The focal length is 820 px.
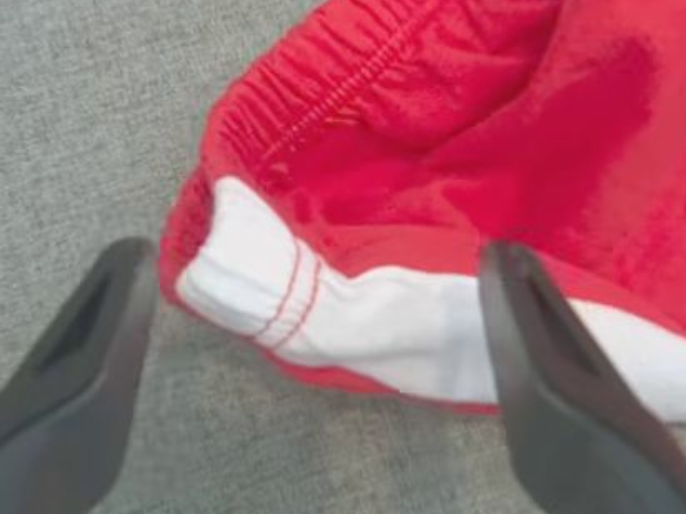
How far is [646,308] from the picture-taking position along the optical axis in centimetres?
14.8

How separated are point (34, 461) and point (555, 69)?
3.85 inches

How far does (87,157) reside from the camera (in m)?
0.168

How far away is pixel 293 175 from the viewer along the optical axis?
15.1cm

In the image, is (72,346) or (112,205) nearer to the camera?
(72,346)

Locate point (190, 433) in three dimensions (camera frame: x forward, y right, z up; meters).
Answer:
(0.162, -0.030, -0.035)

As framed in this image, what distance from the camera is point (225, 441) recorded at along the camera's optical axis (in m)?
0.163

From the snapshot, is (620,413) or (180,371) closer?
(620,413)

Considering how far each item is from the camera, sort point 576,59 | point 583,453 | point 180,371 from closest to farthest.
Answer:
1. point 583,453
2. point 576,59
3. point 180,371

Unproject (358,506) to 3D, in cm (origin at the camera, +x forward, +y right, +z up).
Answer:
(16.4, 0.3, -4.9)

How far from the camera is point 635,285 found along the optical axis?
0.156m

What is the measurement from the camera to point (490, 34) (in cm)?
14.8

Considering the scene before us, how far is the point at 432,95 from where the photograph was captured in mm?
151

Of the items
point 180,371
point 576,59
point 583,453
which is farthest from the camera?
point 180,371

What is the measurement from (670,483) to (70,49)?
0.146 meters

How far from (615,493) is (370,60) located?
0.306ft

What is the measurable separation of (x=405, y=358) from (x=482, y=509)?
0.182ft

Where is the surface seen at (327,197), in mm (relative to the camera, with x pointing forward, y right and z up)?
(153, -3, 11)

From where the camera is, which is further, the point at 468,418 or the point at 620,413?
the point at 468,418

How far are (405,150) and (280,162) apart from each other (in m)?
0.024

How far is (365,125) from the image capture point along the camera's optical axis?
0.151 meters

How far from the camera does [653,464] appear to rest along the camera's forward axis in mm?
76
